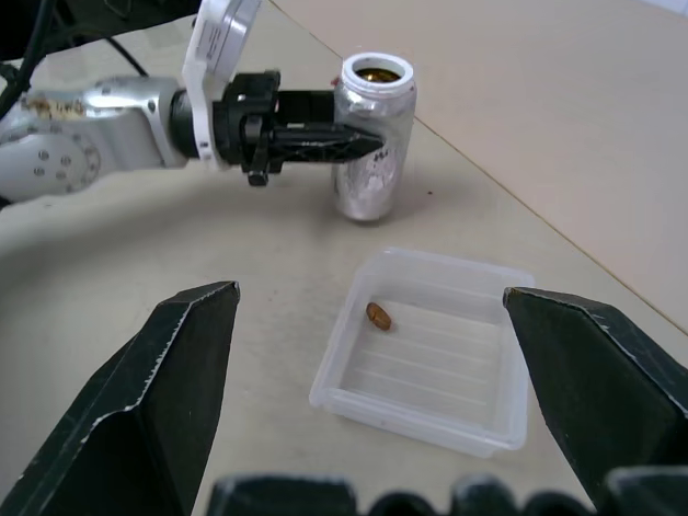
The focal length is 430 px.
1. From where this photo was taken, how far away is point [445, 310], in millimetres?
279 millimetres
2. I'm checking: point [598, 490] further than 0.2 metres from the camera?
no
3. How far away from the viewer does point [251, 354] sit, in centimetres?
26.6 centimetres
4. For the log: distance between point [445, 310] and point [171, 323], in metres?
0.230 metres
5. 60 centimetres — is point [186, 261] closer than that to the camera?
yes
